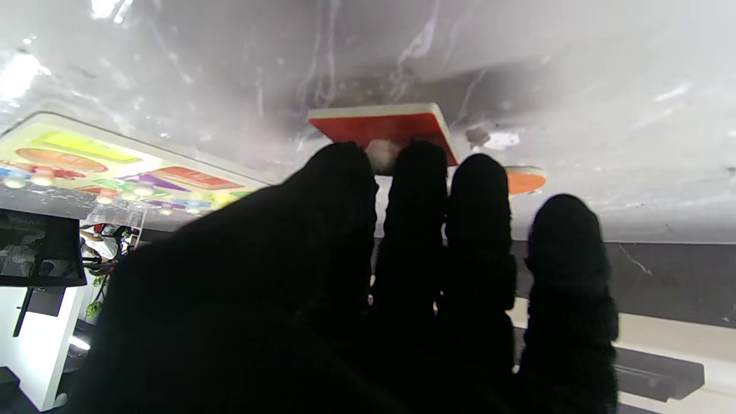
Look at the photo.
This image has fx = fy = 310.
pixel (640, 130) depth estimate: 111mm
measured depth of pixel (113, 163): 202mm
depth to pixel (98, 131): 157mm
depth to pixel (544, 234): 98mm
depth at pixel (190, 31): 82mm
